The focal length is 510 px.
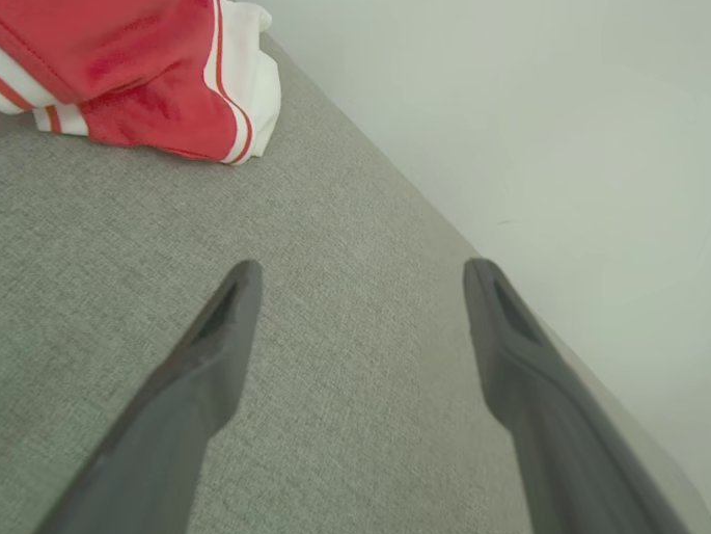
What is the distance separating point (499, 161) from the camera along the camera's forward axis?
24.52 inches

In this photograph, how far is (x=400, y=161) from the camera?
64.1 cm

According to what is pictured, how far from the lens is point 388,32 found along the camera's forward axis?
1.837ft

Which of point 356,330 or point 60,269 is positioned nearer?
point 60,269

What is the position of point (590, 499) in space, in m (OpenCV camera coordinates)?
(0.029, 0.029, 0.062)

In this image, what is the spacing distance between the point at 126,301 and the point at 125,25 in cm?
10.5

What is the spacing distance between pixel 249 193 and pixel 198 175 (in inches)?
1.17

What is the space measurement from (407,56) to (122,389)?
0.508 m

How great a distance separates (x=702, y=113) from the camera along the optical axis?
55.9 centimetres

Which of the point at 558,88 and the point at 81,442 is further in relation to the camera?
the point at 558,88

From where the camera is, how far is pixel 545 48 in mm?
545

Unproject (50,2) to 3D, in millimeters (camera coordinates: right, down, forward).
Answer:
(-97, -84, 157)

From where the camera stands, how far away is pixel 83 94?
0.175 m

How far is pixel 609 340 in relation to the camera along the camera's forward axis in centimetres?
74.1

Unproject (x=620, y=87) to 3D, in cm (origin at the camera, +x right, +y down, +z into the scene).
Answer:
(29.8, -20.1, 55.7)

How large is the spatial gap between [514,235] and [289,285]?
19.38 inches

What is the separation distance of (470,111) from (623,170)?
20.1 centimetres

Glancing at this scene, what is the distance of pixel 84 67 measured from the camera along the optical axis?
175 millimetres

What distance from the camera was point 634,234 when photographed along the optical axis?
64.8 centimetres

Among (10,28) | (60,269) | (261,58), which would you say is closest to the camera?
(10,28)

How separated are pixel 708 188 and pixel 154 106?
644 millimetres

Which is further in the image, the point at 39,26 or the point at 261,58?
the point at 261,58

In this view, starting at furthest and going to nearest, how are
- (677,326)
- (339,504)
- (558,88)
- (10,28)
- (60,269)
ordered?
(677,326) → (558,88) → (339,504) → (60,269) → (10,28)
